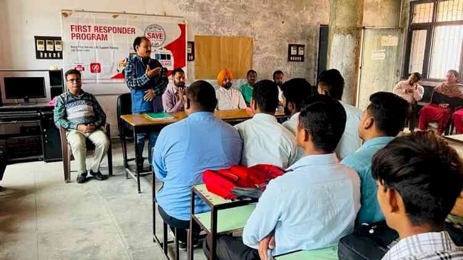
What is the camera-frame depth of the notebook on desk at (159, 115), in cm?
425.8
